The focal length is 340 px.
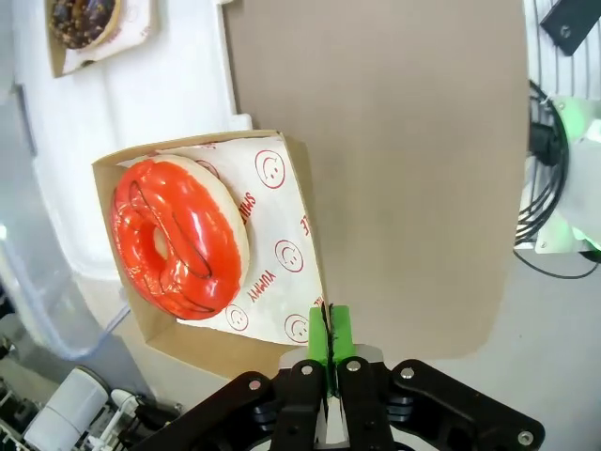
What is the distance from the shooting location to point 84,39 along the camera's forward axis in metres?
0.249

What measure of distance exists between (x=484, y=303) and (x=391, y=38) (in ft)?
0.959

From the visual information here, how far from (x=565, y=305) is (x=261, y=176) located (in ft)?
4.424

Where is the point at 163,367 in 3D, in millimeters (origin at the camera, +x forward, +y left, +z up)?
(1969, 884, -898)

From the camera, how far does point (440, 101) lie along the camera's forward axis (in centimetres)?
26.1

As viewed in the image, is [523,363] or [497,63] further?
[523,363]

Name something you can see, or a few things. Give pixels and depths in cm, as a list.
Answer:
- cardboard box (211, 343): 22.4 cm

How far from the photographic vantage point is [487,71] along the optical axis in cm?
24.0

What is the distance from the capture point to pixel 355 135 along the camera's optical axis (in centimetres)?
28.8

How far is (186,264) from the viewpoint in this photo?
0.499ft

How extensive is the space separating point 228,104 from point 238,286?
18.0 cm

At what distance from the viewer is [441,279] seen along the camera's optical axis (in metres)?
0.337

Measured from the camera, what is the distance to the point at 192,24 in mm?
255

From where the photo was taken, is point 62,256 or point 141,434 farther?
point 141,434

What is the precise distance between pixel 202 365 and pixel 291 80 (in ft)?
0.774

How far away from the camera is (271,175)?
154 millimetres

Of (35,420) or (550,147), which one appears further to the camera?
(35,420)

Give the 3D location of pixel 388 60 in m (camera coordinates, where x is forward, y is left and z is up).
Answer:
(0.254, -0.074, 0.141)
